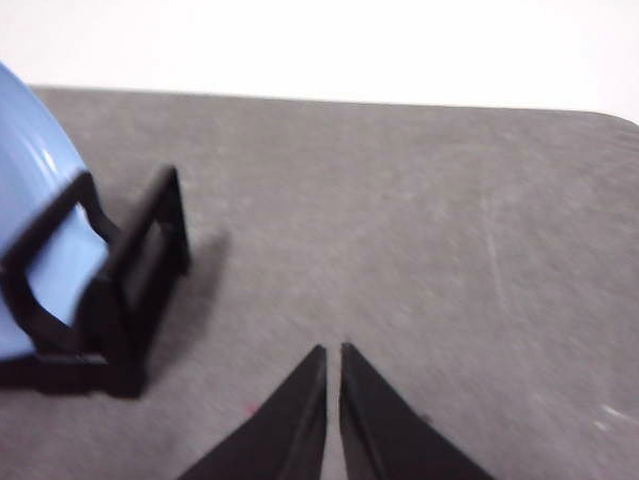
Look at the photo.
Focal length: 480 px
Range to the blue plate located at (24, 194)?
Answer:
About 31.1 cm.
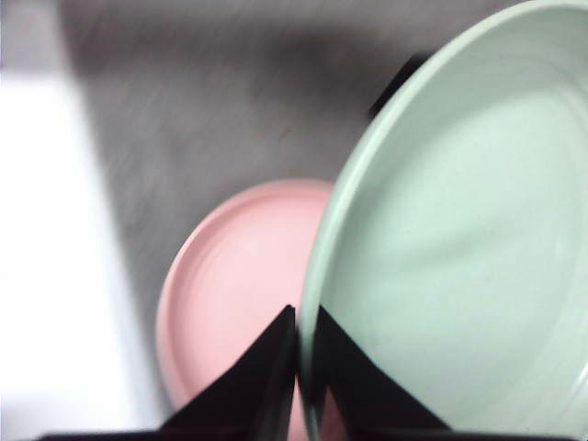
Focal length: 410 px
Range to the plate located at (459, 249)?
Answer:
About 15.6 cm.
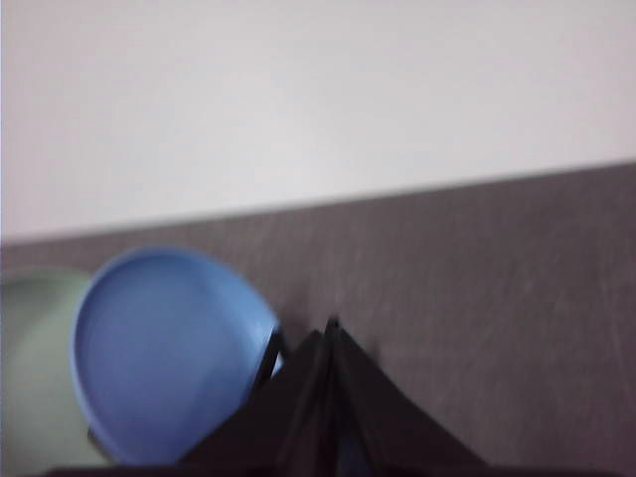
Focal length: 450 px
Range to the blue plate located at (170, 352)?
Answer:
About 35.3 cm.
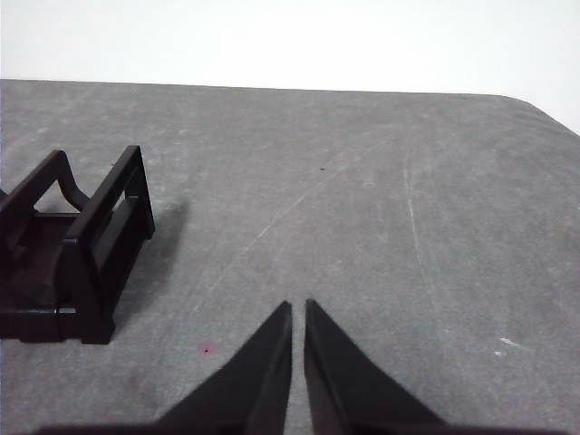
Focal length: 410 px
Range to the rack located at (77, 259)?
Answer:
About 21.3 cm.
